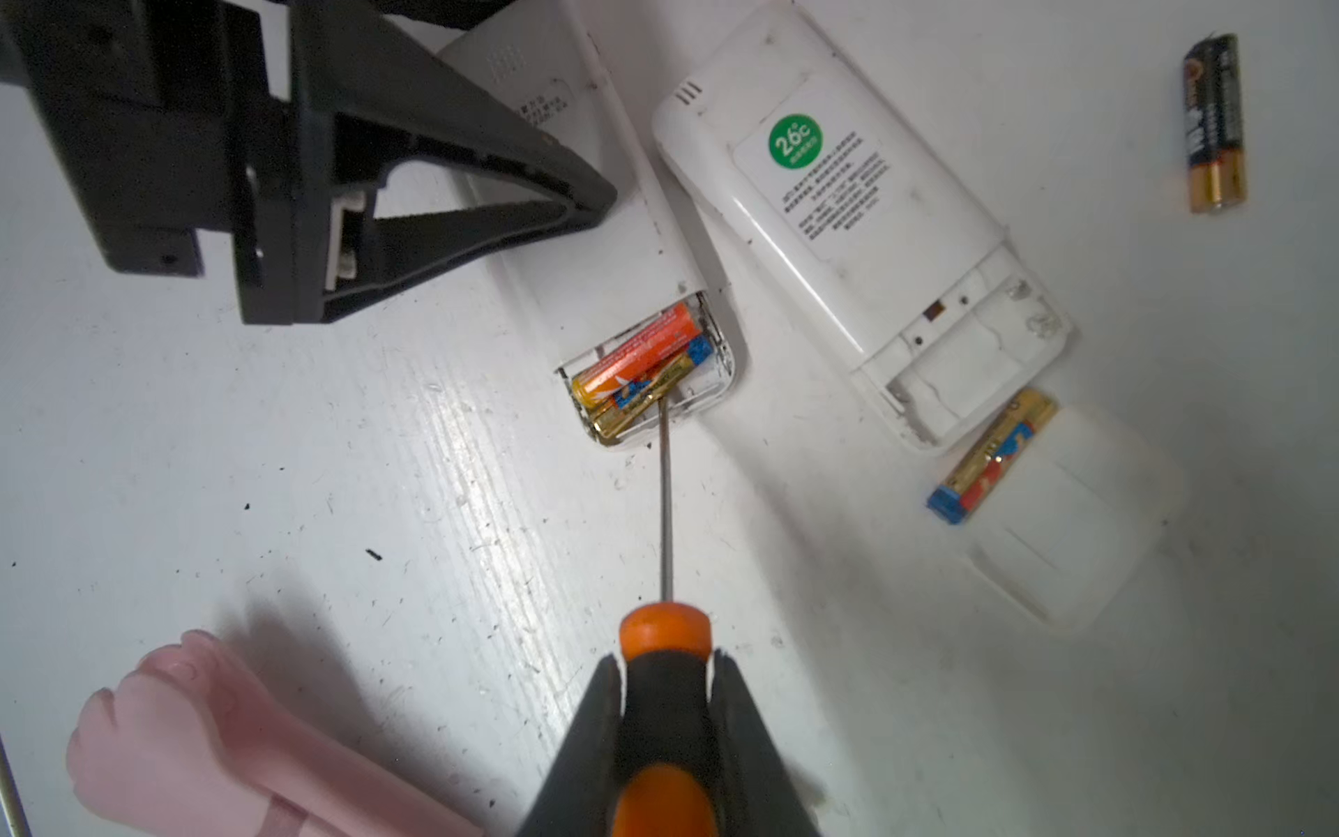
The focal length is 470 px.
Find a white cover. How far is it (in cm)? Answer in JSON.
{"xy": [1072, 521], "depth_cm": 13.5}
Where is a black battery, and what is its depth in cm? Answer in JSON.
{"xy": [1218, 130], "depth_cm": 12.8}
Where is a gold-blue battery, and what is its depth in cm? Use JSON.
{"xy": [992, 451], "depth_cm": 13.3}
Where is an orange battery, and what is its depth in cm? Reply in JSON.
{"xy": [636, 347], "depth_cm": 13.9}
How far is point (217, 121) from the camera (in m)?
0.074
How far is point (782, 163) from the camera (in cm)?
13.3
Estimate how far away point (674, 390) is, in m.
0.146
